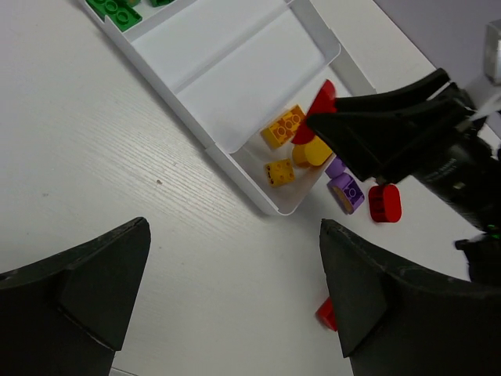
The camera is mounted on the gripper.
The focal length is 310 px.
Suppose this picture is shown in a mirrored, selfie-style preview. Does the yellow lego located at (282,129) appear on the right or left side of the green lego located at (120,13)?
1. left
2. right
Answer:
1
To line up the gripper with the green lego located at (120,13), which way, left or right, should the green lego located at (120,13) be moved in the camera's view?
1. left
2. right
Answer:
2
